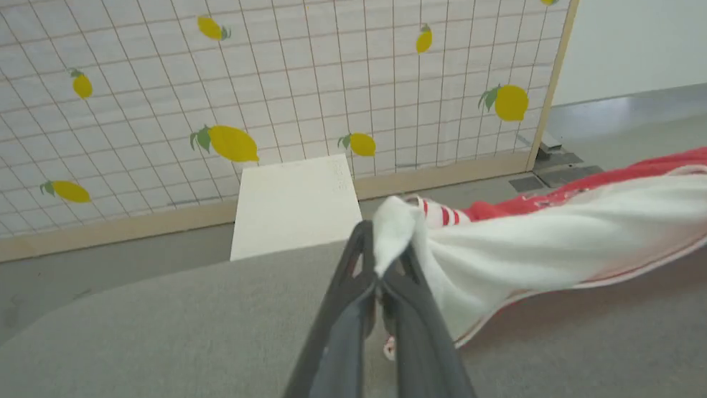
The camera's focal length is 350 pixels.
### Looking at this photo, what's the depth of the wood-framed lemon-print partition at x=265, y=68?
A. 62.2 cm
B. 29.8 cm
A.

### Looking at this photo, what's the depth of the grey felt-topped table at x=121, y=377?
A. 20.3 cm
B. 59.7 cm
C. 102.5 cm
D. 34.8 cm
A.

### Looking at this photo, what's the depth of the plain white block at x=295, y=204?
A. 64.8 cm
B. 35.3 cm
A.

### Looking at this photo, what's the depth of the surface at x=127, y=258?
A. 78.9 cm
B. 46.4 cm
A.

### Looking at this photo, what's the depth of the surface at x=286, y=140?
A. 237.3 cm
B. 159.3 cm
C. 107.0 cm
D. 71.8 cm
D.

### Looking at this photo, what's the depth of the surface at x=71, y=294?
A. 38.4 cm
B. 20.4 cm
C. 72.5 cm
C.

